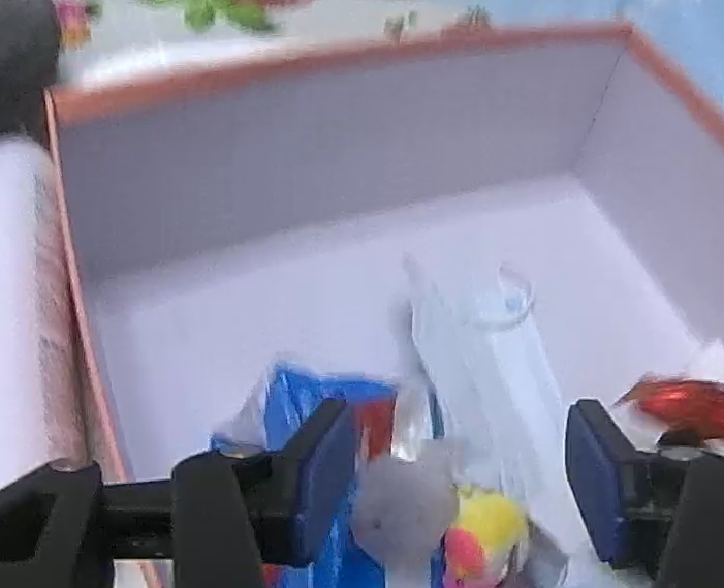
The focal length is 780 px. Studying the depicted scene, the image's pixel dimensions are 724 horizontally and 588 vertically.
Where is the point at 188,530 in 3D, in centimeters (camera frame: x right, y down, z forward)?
(-2.0, 2.7, 8.3)

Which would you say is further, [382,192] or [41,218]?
[382,192]

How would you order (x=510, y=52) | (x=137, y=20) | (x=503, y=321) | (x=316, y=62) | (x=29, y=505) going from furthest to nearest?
(x=137, y=20) > (x=503, y=321) > (x=510, y=52) > (x=316, y=62) > (x=29, y=505)

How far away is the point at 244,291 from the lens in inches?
15.44

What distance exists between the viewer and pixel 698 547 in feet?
0.243

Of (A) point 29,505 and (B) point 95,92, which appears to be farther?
(B) point 95,92

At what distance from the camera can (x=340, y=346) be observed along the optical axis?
38.0 cm

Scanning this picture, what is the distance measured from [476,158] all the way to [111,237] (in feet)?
0.663

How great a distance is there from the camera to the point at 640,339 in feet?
1.319

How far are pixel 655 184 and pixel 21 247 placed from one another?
0.329 meters

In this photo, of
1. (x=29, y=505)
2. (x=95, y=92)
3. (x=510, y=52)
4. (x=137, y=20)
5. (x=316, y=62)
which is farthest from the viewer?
(x=137, y=20)

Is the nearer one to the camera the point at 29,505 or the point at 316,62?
the point at 29,505

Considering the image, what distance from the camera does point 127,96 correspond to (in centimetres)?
30.3

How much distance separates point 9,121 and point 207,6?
178 millimetres

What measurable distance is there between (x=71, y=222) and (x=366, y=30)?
0.252 metres

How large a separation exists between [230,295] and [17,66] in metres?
0.162

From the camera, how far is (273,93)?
1.093ft

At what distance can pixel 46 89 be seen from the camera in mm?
386

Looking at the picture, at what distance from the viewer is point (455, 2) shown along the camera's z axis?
0.570m

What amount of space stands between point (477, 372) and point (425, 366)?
28 millimetres

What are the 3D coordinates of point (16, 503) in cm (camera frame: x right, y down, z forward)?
(-4.4, 2.6, 8.7)

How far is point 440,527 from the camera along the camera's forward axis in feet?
0.866

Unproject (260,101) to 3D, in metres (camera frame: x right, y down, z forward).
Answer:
(-0.046, -0.084, 0.333)
